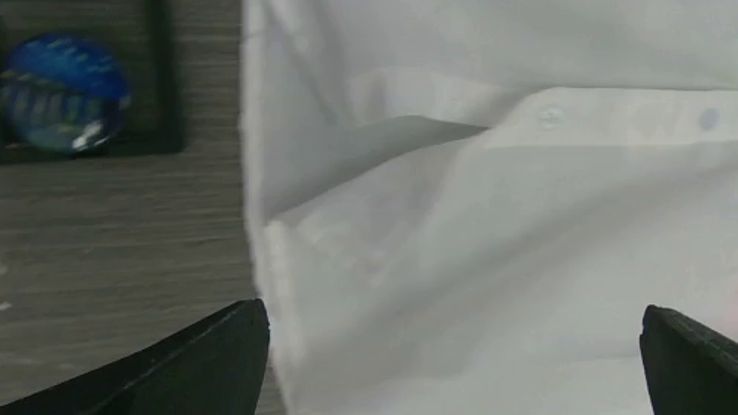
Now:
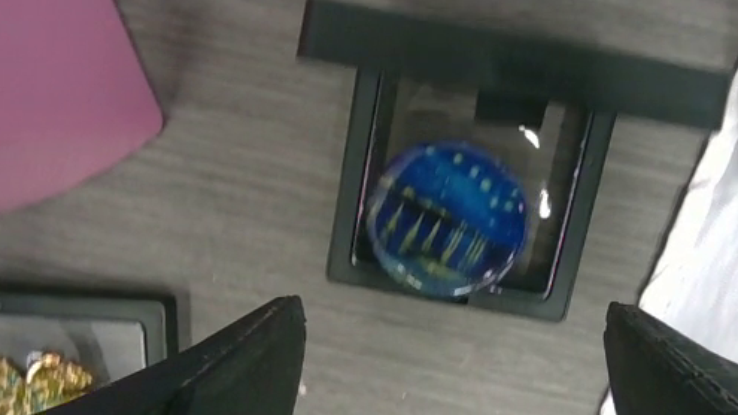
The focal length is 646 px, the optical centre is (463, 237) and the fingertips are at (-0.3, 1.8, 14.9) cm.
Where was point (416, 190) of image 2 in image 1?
[32, 74]
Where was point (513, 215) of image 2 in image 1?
[112, 74]
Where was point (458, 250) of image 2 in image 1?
[80, 109]
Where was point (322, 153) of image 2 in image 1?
out of view
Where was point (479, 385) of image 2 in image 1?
[147, 225]
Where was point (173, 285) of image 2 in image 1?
out of view
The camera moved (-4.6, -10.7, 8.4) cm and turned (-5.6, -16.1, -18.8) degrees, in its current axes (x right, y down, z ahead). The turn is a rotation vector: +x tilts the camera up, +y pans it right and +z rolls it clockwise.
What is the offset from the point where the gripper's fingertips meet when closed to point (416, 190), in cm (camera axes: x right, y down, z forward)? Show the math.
Same point in image 1: (32, 74)
Lens distortion: small
With the camera's turn undone = (32, 74) rotated by (5.6, 16.1, 18.8) degrees = (320, -63)
Parallax in y = -63 − 190 = -253 px
Pixels from centre = -63 − 237 = -300 px
Depth = (focal length × move down − pixels from centre × move ahead) ÷ parallax = (646 × (-10.7) − (-300) × 8.4) ÷ (-253) = (-6912.2 − (-2520)) ÷ (-253) = -4392.2 ÷ (-253) = 17.4 cm
Right of the camera = (x − centre x) × depth ÷ focal length = (416 − 463) × 17.4 ÷ 646 = -1.3 cm
Down from the camera = (y − centre y) × depth ÷ focal length = (190 − 237) × 17.4 ÷ 646 = -1.3 cm
From the fingertips = (right, down, depth) − fingertips = (-1.3, -1.3, 17.4) − (-0.3, 1.8, 14.9) = (-1.0, -3.1, 2.5) cm
Would the fingertips close on that exact spot? no
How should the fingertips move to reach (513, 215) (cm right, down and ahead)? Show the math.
Same point in image 1: (112, 74)
Lens distortion: small
With the camera's turn undone = (112, 74) rotated by (5.6, 16.1, 18.8) degrees = (384, -47)
Parallax in y = -47 − 215 = -262 px
Pixels from centre = -47 − 237 = -284 px
Depth = (focal length × move down − pixels from centre × move ahead) ÷ parallax = (646 × (-10.7) − (-284) × 8.4) ÷ (-262) = (-6912.2 − (-2385.6)) ÷ (-262) = -4526.6 ÷ (-262) = 17.3 cm
Right of the camera = (x − centre x) × depth ÷ focal length = (513 − 463) × 17.3 ÷ 646 = 1.3 cm
Down from the camera = (y − centre y) × depth ÷ focal length = (215 − 237) × 17.3 ÷ 646 = -0.6 cm
From the fingertips = (right, down, depth) − fingertips = (1.3, -0.6, 17.3) − (-0.3, 1.8, 14.9) = (1.6, -2.4, 2.4) cm
Would the fingertips close on that exact spot? no
